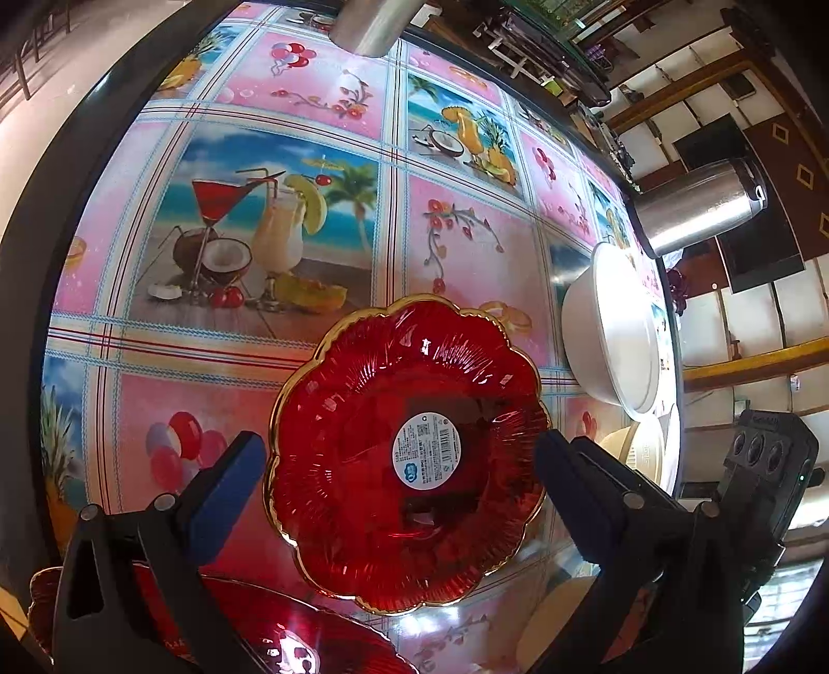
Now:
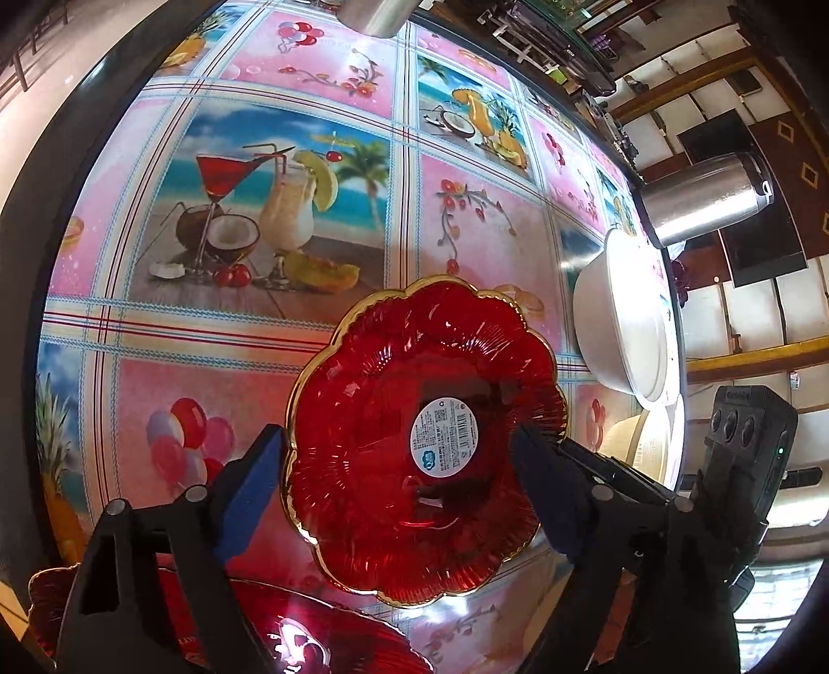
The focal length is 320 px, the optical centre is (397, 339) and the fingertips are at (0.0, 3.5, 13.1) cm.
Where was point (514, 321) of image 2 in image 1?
[496, 339]
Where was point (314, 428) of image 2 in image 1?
[295, 439]
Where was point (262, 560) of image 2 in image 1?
[253, 564]
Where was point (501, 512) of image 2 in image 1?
[483, 524]
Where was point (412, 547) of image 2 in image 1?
[394, 556]
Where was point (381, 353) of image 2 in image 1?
[364, 369]
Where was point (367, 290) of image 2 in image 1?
[352, 308]
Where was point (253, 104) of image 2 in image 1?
[245, 128]
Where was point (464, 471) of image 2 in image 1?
[447, 484]
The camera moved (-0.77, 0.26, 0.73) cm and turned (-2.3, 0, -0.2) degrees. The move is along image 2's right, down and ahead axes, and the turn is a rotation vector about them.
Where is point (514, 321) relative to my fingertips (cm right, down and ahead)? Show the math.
Same point in image 1: (496, 339)
Lens distortion: too large to triangulate
Estimated depth ≈ 16.1 cm
Right of the camera ≈ 6.1 cm
Down from the camera ≈ -0.9 cm
From the fingertips = (right, down, depth) - fingertips = (6.1, -0.9, 16.1) - (0.0, 3.5, 13.1) = (6.1, -4.4, 3.0) cm
Between the fingers? no
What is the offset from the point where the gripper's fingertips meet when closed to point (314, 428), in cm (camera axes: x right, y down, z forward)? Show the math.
Same point in image 1: (295, 439)
Lens distortion: too large to triangulate
Estimated depth ≈ 11.8 cm
Right of the camera ≈ -3.3 cm
Down from the camera ≈ 3.5 cm
From the fingertips = (right, down, depth) - fingertips = (-3.3, 3.5, 11.8) - (0.0, 3.5, 13.1) = (-3.3, 0.0, -1.3) cm
Between the fingers? maybe
